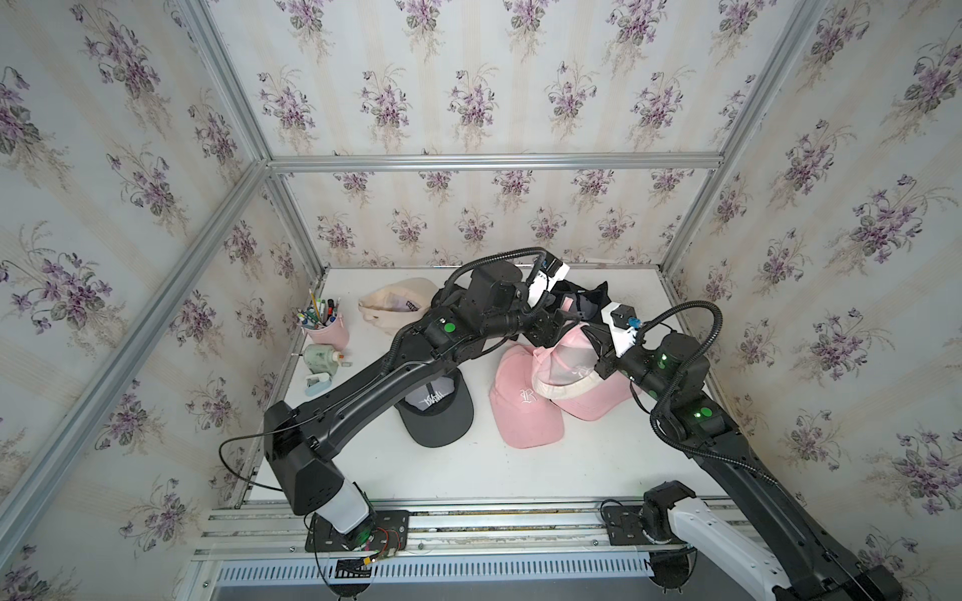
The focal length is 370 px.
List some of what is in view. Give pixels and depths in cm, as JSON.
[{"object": "green tape dispenser", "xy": [321, 359], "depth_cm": 92.5}, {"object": "pink pen cup", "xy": [321, 320], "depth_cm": 99.0}, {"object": "aluminium rail frame front", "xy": [510, 542], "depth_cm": 74.1}]
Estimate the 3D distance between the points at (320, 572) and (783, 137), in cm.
129.4
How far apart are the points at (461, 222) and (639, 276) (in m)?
0.628
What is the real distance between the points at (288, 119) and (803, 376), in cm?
131.3
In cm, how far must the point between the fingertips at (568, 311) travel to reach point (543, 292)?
5.6
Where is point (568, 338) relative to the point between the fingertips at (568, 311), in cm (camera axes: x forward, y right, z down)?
7.8, 1.9, 5.8
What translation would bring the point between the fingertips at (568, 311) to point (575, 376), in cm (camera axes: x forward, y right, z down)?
13.6, 4.8, 14.6
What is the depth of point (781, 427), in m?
0.824
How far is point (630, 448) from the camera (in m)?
0.862
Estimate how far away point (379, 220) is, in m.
1.146
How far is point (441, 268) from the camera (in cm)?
127.9
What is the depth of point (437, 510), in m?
0.787
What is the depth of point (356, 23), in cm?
75.9
